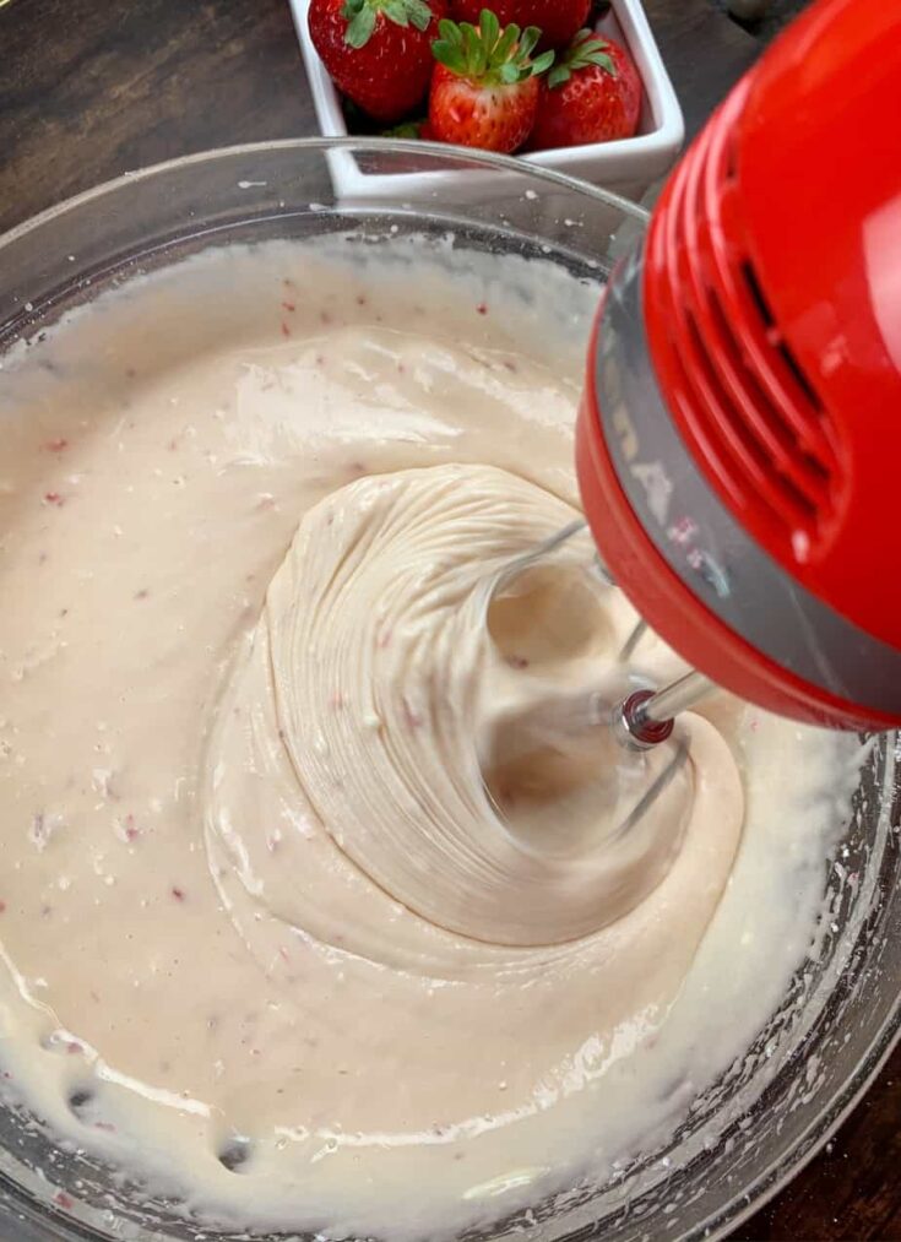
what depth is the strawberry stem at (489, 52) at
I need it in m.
0.461
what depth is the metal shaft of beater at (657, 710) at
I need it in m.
0.399
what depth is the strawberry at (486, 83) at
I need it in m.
0.464
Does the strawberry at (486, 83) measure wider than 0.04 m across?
No
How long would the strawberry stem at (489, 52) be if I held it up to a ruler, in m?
0.033
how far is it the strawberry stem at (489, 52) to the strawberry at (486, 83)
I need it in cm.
0.8
